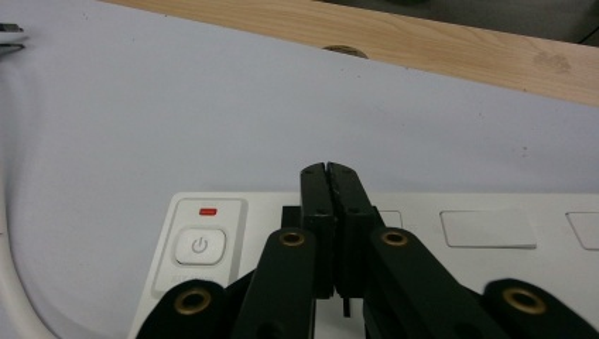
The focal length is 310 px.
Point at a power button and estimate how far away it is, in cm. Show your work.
Position in the image: (199, 246)
Opposite edges: (175, 246), (225, 246)
Size in the image = 225 - 175 = 50 px
Real size ≈ 1.8 cm
Depth = focal length · real size / size in the image = 310 · 1.8 / 50 = 11.2 cm
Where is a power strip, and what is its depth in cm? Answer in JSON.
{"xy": [495, 233], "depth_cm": 10.7}
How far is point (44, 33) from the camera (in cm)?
25.7
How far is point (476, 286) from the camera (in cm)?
9.6
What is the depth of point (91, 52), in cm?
23.6
